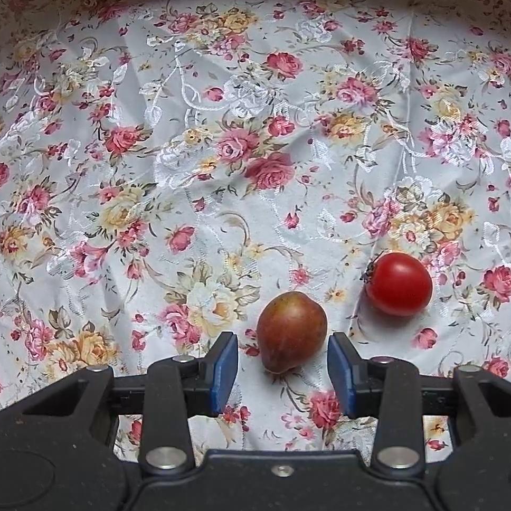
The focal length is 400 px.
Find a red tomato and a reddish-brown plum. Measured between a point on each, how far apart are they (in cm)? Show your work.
Red tomato: pixel (401, 282), depth ≈ 20.1 cm
Reddish-brown plum: pixel (291, 330), depth ≈ 19.1 cm
Difference in the image plane ≈ 6.2 cm
Depth difference = 20.1 - 19.1 = 1.0 cm
Straight-line distance = √(difference in the image plane² + depth difference²) = √(6.2² + 1.0²) = 6.3 cm
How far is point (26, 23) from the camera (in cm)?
27.0
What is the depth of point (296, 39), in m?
0.269
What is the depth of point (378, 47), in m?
0.263
